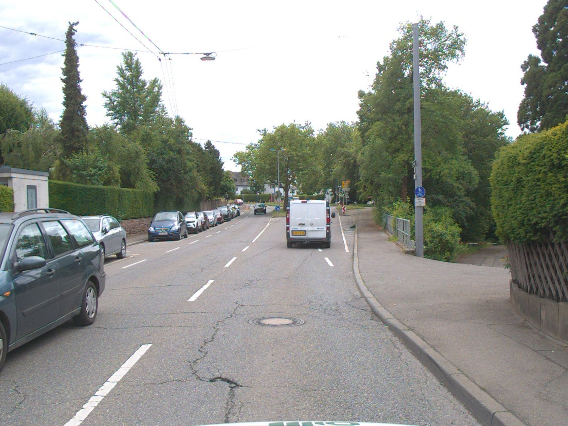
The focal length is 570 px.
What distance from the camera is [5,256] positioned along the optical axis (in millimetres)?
5934

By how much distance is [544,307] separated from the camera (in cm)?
668

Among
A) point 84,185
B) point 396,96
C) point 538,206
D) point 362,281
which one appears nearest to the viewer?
point 538,206

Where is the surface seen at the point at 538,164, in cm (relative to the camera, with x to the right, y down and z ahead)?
(275, -51, 620)

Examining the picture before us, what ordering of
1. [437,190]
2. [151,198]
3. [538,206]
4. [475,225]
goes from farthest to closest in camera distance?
[475,225], [437,190], [151,198], [538,206]

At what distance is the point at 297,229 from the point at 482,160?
3967 centimetres

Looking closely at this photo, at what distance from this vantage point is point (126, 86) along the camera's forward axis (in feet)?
192

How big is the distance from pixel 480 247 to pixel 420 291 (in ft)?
181

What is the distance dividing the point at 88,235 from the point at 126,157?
32452mm

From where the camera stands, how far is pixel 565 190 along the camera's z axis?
5718 mm

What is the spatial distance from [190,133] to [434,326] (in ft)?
171

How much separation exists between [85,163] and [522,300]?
27.5 m

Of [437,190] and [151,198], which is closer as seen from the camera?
[151,198]

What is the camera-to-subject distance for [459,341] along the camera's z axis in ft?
19.7

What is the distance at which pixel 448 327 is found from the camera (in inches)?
268

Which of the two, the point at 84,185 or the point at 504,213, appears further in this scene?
the point at 84,185

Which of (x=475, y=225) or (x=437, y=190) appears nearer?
(x=437, y=190)

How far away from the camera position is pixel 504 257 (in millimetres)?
9461

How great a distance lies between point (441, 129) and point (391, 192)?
22.5ft

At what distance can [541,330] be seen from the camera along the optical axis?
6506mm

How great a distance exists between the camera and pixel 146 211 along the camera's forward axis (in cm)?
3980

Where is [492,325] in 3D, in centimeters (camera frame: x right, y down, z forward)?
(246, 127, 679)

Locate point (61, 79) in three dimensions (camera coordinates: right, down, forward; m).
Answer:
(-13.07, -7.47, 33.72)
